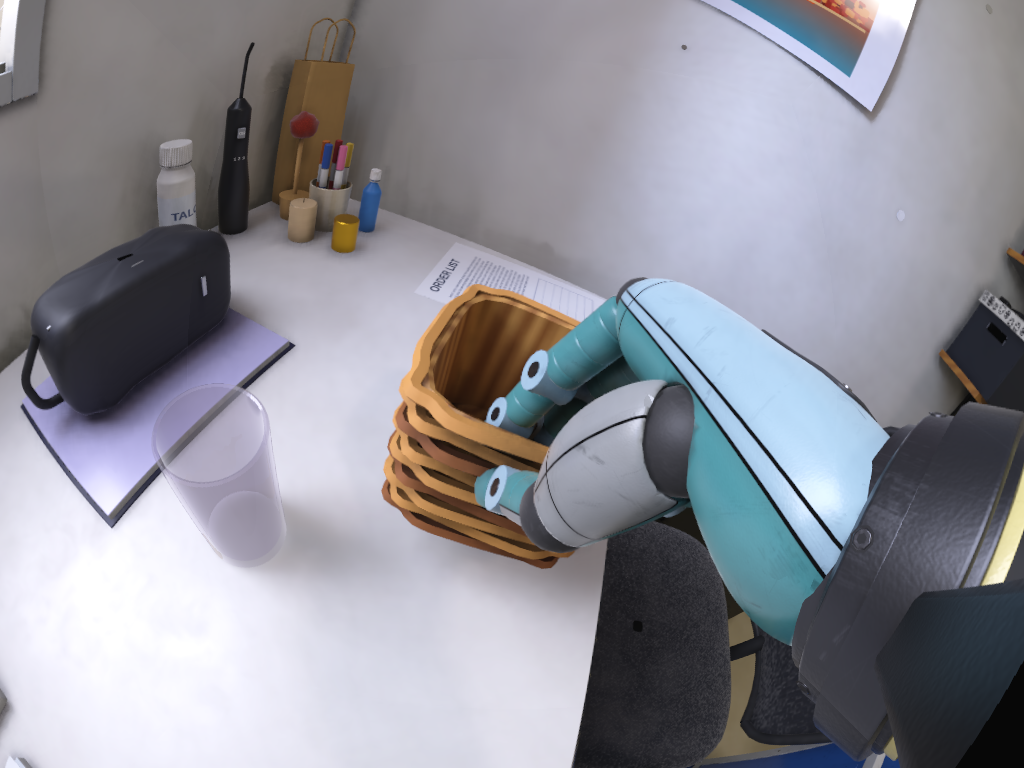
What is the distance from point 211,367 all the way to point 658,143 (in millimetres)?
737

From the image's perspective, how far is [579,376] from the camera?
0.534 ft

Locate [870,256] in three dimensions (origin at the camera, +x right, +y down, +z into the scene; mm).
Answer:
(730, -260, 591)

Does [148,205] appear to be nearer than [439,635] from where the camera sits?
No

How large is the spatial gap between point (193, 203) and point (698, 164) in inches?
31.35

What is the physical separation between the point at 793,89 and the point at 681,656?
96.4 cm

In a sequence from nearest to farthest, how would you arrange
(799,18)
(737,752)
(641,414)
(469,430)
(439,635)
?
(641,414)
(469,430)
(439,635)
(799,18)
(737,752)

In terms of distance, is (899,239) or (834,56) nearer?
(834,56)

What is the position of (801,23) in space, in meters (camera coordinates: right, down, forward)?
(0.491, -0.612, 0.383)

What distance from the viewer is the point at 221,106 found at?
421 mm

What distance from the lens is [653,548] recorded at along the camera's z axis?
659mm

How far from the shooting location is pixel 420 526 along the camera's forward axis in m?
0.23

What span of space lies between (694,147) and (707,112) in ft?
0.23

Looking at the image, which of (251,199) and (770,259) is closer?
(251,199)

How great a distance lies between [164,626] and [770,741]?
74.2 cm

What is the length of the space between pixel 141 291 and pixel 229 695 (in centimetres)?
31.8

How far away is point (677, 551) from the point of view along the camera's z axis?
2.199ft

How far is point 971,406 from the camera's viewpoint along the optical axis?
0.04 meters

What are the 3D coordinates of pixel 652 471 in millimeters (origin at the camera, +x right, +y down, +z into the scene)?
(31, 19, 86)

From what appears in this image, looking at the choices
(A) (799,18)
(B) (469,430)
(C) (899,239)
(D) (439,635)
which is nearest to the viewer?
(B) (469,430)

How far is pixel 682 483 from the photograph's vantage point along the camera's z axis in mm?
82

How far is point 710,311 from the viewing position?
9.6 centimetres

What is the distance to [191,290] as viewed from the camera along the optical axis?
0.30 meters
